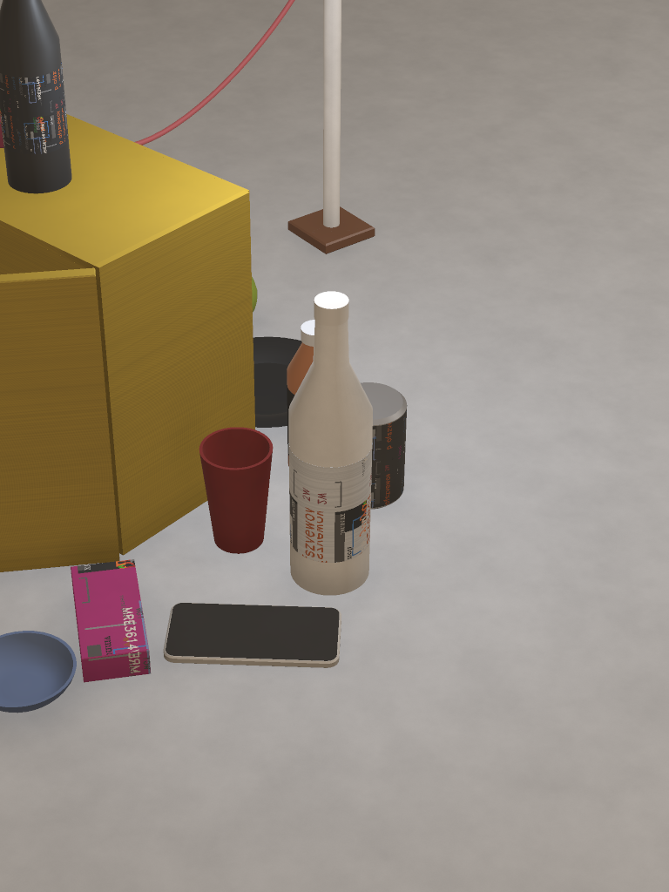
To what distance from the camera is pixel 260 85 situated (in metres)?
2.580

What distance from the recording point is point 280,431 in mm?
1843

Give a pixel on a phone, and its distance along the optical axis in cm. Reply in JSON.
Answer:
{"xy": [253, 635], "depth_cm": 156.5}

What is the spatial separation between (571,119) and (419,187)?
31.7cm

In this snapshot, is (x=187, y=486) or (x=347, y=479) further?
(x=187, y=486)

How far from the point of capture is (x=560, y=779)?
1.434m

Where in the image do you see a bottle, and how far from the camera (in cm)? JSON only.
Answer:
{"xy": [330, 462], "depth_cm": 153.3}

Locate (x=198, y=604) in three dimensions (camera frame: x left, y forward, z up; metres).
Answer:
(0.127, 1.600, -0.147)

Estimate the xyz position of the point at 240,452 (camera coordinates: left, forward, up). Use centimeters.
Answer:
(9.1, 166.9, -0.6)

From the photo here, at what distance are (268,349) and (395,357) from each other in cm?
14.6

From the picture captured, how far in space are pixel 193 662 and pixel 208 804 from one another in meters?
0.169

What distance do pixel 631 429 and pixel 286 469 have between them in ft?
1.241

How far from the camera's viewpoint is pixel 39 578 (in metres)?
1.641

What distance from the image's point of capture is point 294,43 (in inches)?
106.87

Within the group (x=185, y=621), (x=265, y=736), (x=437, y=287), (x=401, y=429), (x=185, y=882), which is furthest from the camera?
(x=437, y=287)

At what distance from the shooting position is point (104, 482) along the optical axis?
160.2cm

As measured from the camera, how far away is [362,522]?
159.1 centimetres

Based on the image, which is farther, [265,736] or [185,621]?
[185,621]

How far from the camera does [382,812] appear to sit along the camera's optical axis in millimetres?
1403
